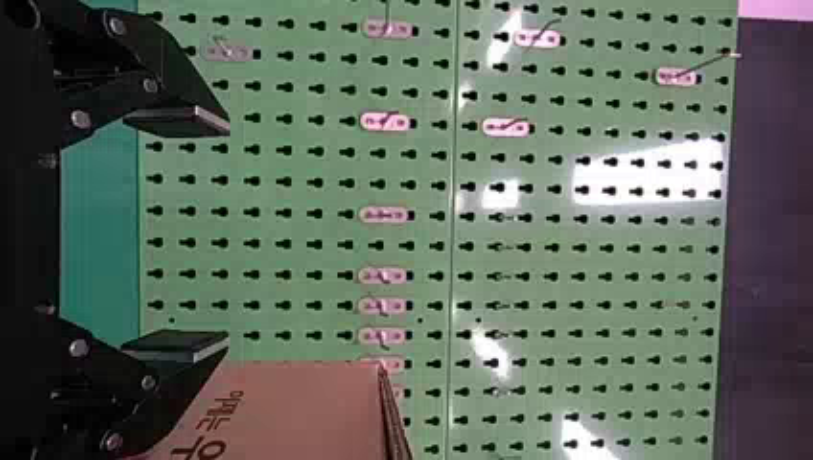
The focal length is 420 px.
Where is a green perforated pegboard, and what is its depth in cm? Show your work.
Location: (555, 246)
Opposite edges: (142, 230), (723, 230)
Size in pixels = 723 - 142 = 581 px
Physical size ≈ 97.1 cm
Distance = focal length × physical size / size in pixels = 420 × 97.1 / 581 = 70.2 cm
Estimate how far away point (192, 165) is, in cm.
64.2
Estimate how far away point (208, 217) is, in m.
0.649
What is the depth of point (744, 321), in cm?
89.7
